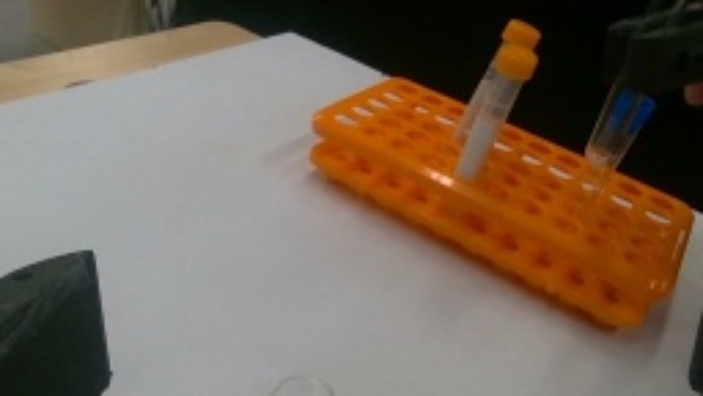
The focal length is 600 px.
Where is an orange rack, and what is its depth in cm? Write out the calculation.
Location: (591, 243)
Edges: (331, 108), (674, 280)
Size in pixels = √((674 - 331)² + (280 - 108)²) = 384 px
Actual size ≈ 23.9 cm
Depth = focal length · actual size / size in pixels = 600 · 23.9 / 384 = 37.3 cm
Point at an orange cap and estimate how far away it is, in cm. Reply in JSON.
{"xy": [514, 61], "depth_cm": 31.6}
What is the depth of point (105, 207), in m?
0.357
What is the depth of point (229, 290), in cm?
32.4
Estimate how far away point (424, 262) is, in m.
0.377
